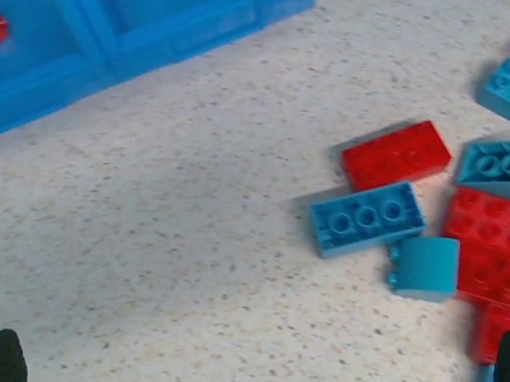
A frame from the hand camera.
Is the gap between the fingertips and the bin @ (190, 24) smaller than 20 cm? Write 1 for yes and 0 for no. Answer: 0
